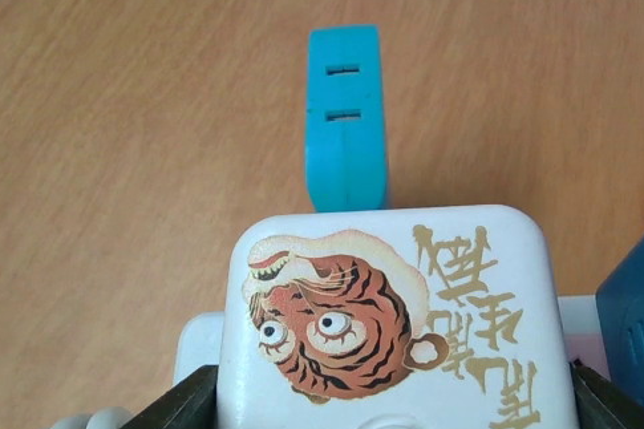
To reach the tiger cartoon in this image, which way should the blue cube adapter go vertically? down
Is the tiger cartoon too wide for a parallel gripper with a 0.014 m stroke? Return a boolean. true
